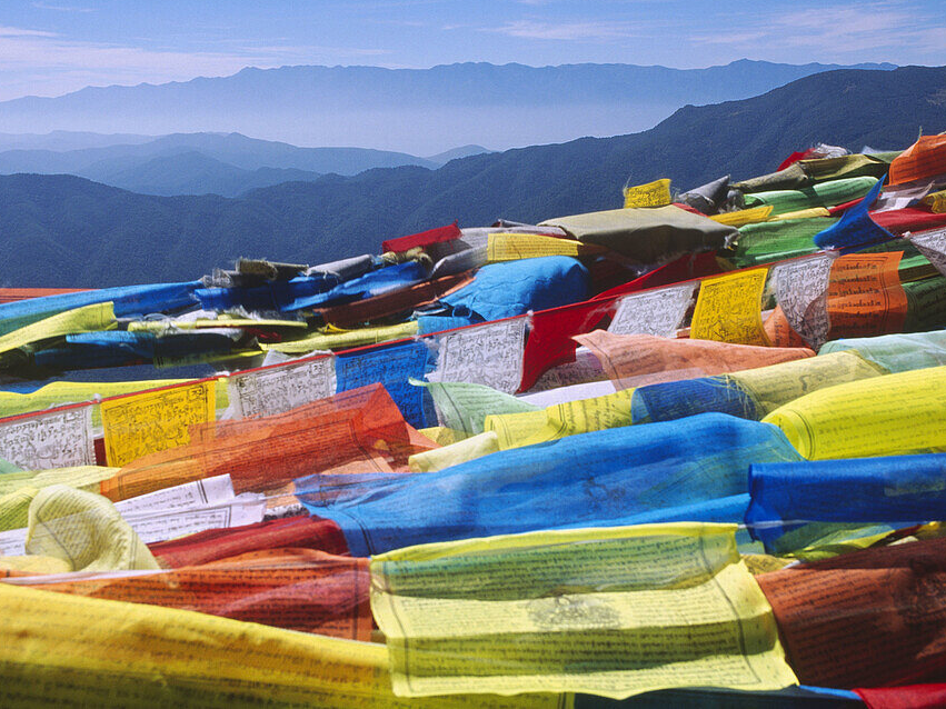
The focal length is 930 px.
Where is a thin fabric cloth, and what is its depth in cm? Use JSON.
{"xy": [557, 487], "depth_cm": 115.7}
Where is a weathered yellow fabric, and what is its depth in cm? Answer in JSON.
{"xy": [578, 615], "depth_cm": 93.3}
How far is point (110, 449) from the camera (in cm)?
156.5
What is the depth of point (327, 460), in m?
1.394
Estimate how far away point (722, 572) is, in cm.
99.1
